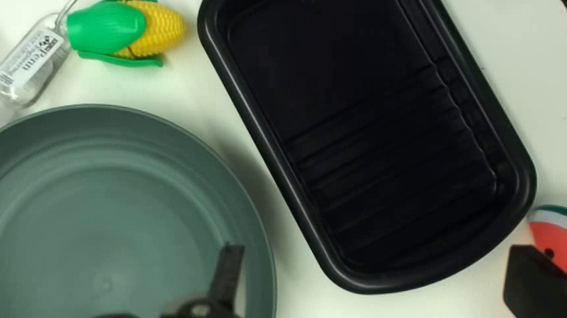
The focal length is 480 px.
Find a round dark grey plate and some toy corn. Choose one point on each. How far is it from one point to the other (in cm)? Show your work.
Round dark grey plate: at (87, 210), depth: about 35.1 cm
Toy corn: at (122, 31), depth: about 31.4 cm
Gap across the image: about 12.3 cm
Depth gap = 35.1 - 31.4 = 3.7 cm
Total distance = sqrt(gap across the image^2 + depth gap^2) = sqrt(12.3^2 + 3.7^2) = 12.8 cm
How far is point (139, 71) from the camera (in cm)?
35.1
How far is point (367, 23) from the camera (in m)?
0.34
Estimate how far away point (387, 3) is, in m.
0.34
